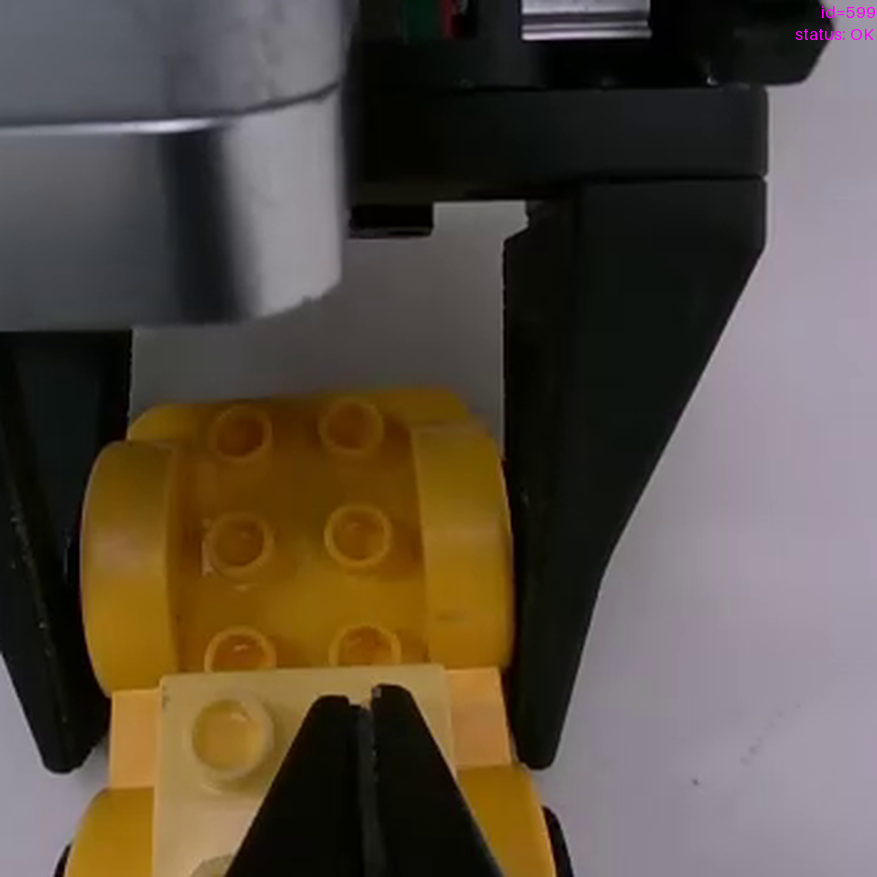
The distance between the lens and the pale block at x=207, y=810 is 0.099 meters.
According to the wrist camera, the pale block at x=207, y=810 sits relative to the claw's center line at 0.009 meters down.
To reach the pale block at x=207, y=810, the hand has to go left.
